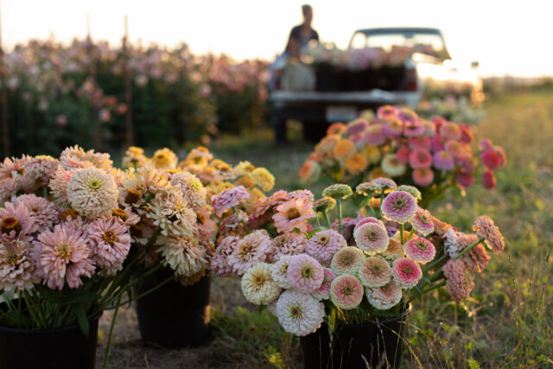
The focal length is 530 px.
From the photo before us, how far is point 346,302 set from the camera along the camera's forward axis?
1450 mm

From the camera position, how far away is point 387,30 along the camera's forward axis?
858 centimetres

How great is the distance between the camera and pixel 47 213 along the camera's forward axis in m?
1.55

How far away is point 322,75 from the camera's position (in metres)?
7.30

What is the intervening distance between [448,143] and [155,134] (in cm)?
548

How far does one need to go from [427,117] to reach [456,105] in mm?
828

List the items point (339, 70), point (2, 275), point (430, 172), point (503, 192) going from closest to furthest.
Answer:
point (2, 275)
point (430, 172)
point (503, 192)
point (339, 70)

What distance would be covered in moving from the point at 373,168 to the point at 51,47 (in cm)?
621

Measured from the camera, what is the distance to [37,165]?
5.65 ft

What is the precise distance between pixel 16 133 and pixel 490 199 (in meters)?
4.99

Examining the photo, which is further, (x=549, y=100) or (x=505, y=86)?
(x=505, y=86)

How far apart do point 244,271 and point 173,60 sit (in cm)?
711

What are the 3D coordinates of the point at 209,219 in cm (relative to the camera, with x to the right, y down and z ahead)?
(-24, 12, 191)

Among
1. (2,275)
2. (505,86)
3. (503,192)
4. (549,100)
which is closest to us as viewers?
(2,275)

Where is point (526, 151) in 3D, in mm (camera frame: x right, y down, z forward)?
(3184, -418, 6781)

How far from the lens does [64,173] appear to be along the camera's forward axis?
5.16 ft

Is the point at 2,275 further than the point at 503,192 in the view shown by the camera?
No

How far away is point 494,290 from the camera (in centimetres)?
248

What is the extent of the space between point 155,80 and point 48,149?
2.17m

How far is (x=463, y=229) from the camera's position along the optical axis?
11.8 ft

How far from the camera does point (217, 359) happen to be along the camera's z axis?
2086 mm

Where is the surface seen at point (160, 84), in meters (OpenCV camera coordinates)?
(-1.69, -1.45, 7.73)

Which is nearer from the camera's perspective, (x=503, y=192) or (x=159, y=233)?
(x=159, y=233)
